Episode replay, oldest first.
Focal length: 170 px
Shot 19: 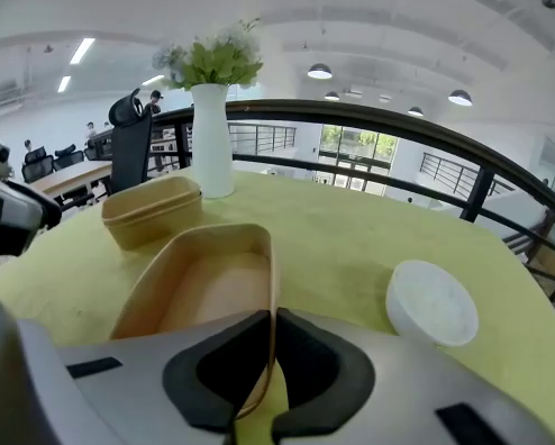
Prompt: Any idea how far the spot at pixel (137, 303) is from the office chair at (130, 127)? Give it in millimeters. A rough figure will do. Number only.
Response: 1027

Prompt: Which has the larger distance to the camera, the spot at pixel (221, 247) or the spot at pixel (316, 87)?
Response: spot at pixel (316, 87)

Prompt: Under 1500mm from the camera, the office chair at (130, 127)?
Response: Yes

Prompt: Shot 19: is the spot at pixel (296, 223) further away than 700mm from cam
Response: No

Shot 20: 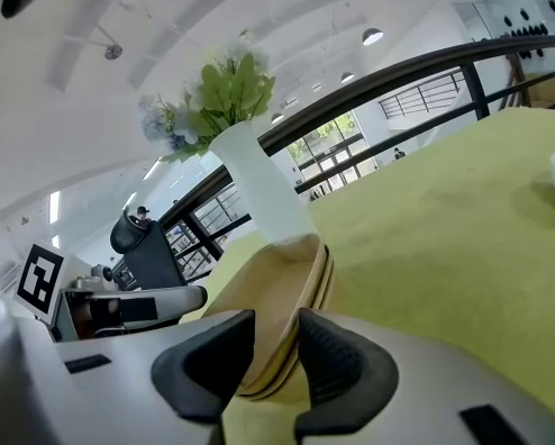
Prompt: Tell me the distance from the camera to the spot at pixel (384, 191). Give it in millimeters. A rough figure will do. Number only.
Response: 316

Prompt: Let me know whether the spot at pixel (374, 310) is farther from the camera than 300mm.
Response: No

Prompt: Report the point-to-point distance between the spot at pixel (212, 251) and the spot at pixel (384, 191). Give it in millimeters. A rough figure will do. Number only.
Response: 815

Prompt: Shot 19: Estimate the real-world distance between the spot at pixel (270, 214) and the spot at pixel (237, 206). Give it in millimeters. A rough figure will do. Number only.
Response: 73

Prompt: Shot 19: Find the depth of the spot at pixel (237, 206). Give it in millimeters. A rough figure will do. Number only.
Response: 345

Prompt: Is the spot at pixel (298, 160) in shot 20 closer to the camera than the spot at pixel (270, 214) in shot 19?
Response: No

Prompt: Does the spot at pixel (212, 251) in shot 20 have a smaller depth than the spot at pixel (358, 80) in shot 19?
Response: Yes

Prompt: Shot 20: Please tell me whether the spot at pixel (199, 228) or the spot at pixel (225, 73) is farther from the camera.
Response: spot at pixel (199, 228)

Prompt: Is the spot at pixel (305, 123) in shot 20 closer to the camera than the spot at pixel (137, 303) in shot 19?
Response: No

